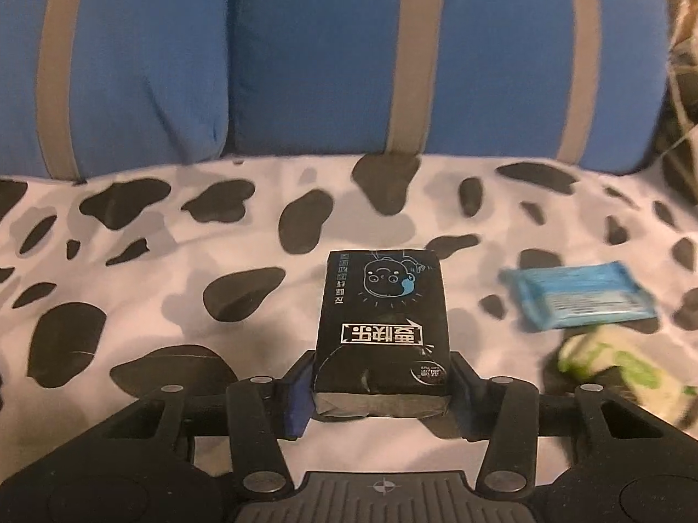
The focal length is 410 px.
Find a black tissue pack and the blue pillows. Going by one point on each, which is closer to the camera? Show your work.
Black tissue pack: at (382, 330), depth: about 13.9 cm
Blue pillows: at (442, 56), depth: about 38.5 cm
Compare the depths: 13.9 < 38.5
Answer: black tissue pack
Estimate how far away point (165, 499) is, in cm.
5.2
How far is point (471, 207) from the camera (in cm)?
39.9
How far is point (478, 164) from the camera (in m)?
0.444
